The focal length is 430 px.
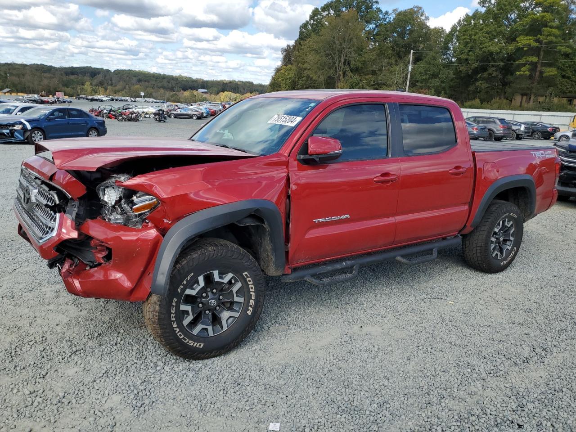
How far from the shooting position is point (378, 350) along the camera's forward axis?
3291 millimetres

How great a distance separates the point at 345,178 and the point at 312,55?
69.0 m

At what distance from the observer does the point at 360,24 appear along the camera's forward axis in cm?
6669

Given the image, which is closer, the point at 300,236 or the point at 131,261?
the point at 131,261

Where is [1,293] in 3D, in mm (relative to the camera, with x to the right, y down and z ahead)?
(-2563, 695, 3867)

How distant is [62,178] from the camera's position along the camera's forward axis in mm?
2785

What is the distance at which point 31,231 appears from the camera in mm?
3115

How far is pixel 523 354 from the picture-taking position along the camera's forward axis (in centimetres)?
330

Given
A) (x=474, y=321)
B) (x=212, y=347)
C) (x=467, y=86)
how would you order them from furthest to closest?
(x=467, y=86), (x=474, y=321), (x=212, y=347)

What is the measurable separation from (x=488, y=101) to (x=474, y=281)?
68.8 meters

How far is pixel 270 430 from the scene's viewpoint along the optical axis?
2469mm

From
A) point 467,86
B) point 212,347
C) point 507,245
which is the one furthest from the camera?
point 467,86

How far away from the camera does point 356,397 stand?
2.76 m

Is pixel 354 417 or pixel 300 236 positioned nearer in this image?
pixel 354 417

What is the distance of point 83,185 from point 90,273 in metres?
0.58

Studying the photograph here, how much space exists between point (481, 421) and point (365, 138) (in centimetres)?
228

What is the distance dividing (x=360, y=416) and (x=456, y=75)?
234 feet

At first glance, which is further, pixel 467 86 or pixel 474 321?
pixel 467 86

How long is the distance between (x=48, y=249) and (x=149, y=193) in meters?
0.79

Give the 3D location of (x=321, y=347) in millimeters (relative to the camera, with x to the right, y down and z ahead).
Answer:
(256, 1004, 3307)

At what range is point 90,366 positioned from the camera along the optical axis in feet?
9.64

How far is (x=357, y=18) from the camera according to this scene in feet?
242

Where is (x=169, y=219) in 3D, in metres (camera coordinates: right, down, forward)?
(-0.76, 0.02, 2.78)
